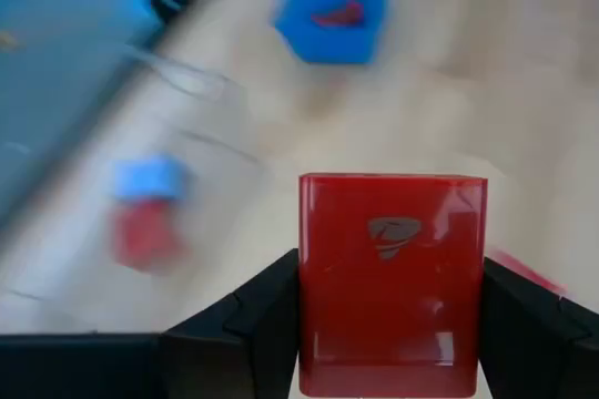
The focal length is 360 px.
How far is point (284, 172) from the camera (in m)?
0.37
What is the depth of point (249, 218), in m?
0.35
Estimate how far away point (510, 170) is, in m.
0.34
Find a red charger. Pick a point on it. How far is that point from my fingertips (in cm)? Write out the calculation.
Where the fingertips would meet: at (382, 266), depth ≈ 11.0 cm
Red charger: at (392, 226), depth ≈ 8.4 cm
Forward = object depth − fingertip depth = 8.4 − 11.0 = -2.6 cm
Right of the fingertips ≈ 0.0 cm
Down from the fingertips ≈ -1.4 cm
Straight-line distance = √(forward² + right² + down²) = √((-2.6)² + 0.0² + (-1.4)²) = 3.0 cm
